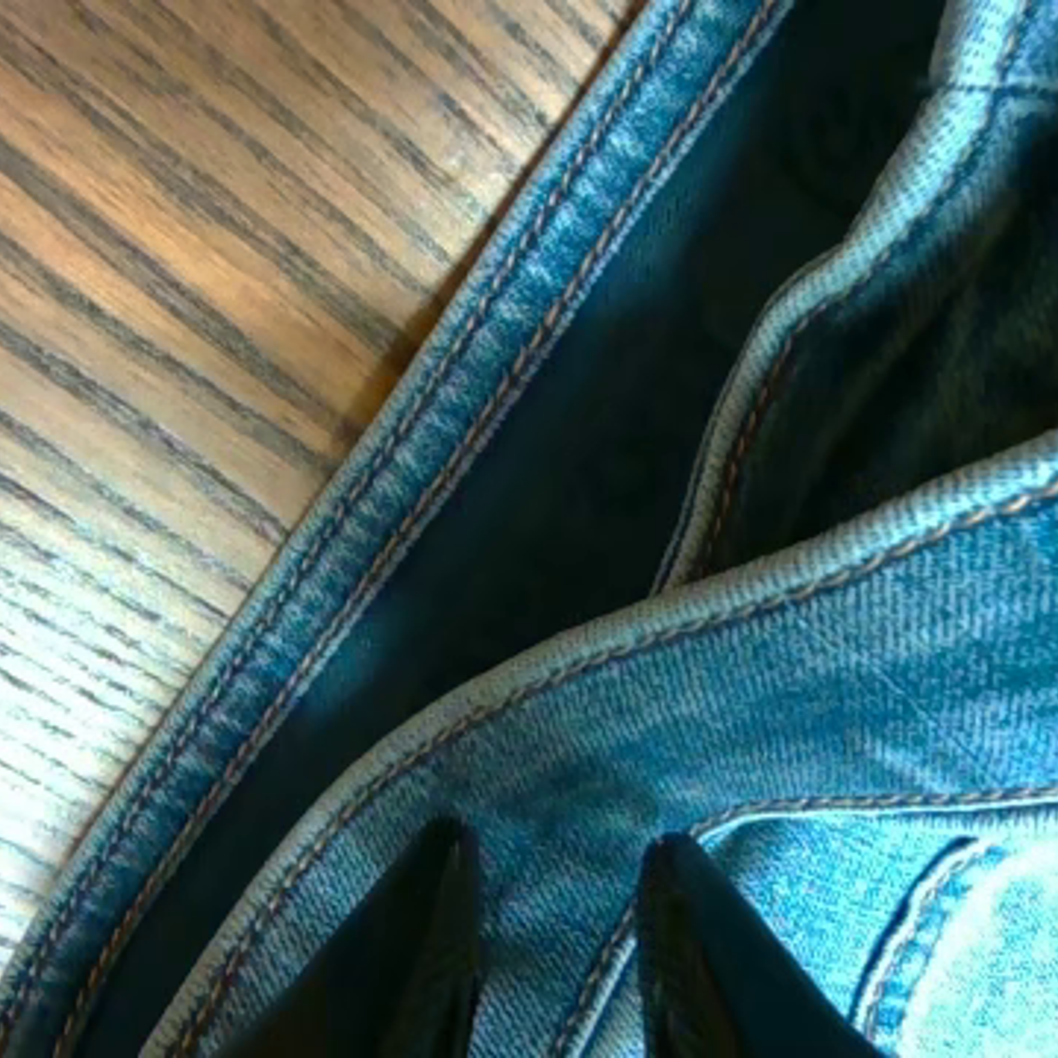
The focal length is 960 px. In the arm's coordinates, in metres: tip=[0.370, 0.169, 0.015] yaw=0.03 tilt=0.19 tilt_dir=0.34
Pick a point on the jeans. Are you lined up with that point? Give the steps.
Jeans: pixel (897, 542)
Spot straight below the gripper: (546, 830)
Offset right in the image ≈ 0.029 m
Offset up in the image ≈ 0.036 m
Image right, in the arm's axes = (cos(yaw), sin(yaw)) = (cos(0.03), sin(0.03)) = (1.000, 0.030)
Image up, in the arm's axes = (-sin(yaw), cos(yaw)) = (-0.030, 1.000)
Move = offset right × image right + offset up × image up = 0.029 × (1.000, 0.030) + 0.036 × (-0.030, 1.000) = (0.028, 0.037) m
Goal = tip + move = (0.370, 0.169) + (0.028, 0.037) = (0.398, 0.206) m
Length of the move = √(0.028² + 0.037²) = 0.046 m
Lined up (within 0.02 m)? 0.046 ≥ 0.02, so no
